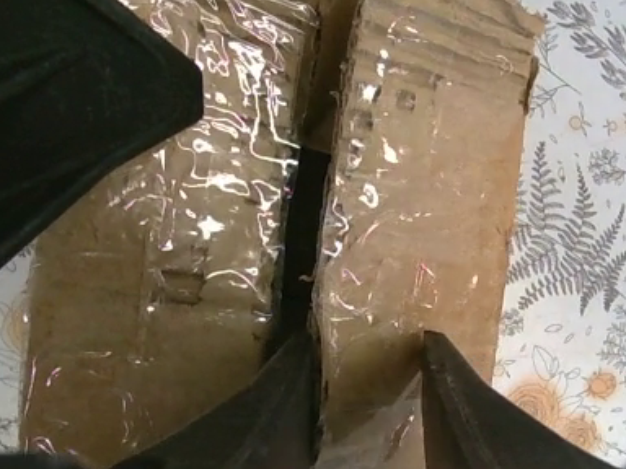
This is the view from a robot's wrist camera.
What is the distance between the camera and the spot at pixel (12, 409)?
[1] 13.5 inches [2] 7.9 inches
[1] 13.5 inches
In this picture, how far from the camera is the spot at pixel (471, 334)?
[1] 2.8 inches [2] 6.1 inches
[2] 6.1 inches
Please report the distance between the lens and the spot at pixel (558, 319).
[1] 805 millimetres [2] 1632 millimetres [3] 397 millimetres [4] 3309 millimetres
[3] 397 millimetres
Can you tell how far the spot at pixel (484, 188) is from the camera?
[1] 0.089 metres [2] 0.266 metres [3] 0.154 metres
[3] 0.154 metres
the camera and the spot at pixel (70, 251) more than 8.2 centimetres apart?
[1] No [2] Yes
[2] Yes
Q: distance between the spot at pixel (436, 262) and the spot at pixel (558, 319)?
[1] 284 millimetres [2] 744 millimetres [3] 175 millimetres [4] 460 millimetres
[1] 284 millimetres
